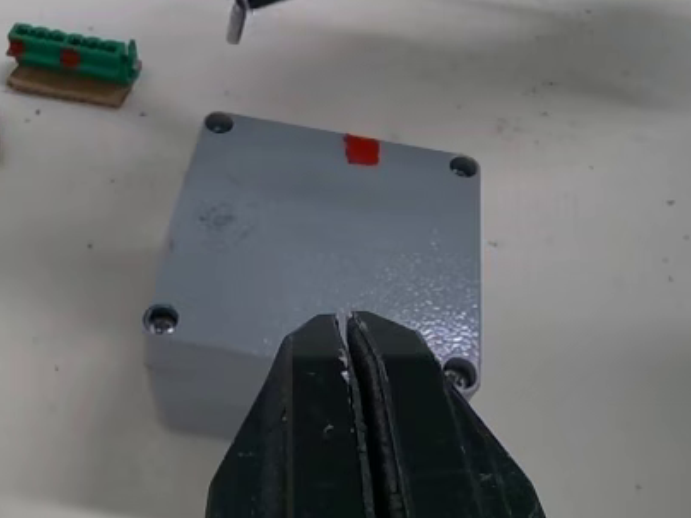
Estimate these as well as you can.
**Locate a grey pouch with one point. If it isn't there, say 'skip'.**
skip

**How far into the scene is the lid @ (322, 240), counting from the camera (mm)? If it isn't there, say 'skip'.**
approx. 163 mm

